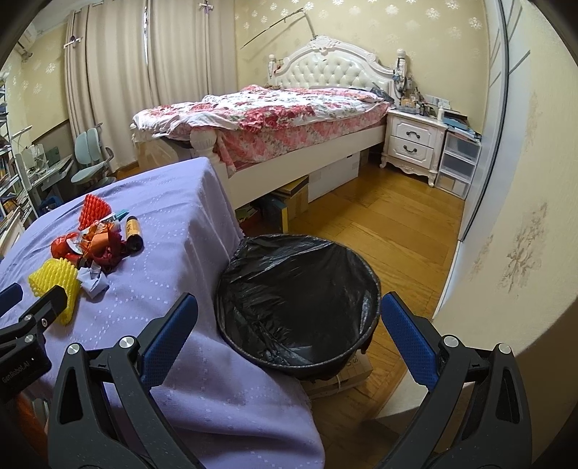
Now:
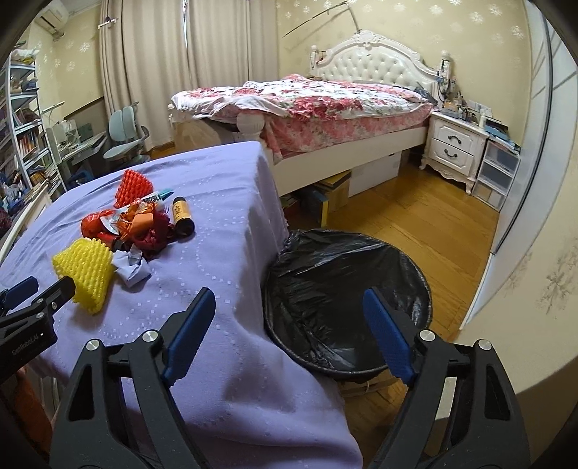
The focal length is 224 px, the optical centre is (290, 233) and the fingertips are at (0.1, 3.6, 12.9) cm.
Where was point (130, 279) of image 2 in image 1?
[92, 291]
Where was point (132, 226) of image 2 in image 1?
[92, 245]
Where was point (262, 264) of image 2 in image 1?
[210, 272]
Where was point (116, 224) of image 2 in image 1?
[79, 244]
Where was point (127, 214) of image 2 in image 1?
[88, 234]
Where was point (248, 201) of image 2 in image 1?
[189, 215]
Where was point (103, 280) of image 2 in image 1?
[70, 294]
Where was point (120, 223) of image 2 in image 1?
[83, 244]
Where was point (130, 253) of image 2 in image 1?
[91, 268]
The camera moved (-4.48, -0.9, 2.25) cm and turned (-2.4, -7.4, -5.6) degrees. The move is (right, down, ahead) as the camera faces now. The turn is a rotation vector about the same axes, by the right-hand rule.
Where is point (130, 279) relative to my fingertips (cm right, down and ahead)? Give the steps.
In image 1: (92, 291)
Lens distortion: too large to triangulate
Depth ≈ 17.3 cm
Right of the camera ≈ -15.5 cm
Down from the camera ≈ 4.5 cm
From the fingertips = (right, down, depth) - fingertips = (-15.5, 4.5, 17.3) - (0.1, 3.6, 12.9) = (-15.6, 0.9, 4.4) cm
Is that point where the fingertips would close? no
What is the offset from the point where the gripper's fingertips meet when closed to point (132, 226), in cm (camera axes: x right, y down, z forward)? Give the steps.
In image 1: (92, 245)
Lens distortion: too large to triangulate
Depth ≈ 19.9 cm
Right of the camera ≈ -17.1 cm
Down from the camera ≈ -0.7 cm
From the fingertips = (right, down, depth) - fingertips = (-17.1, -0.7, 19.9) - (0.1, 3.6, 12.9) = (-17.2, -4.3, 7.0) cm
Is that point where the fingertips would close? no
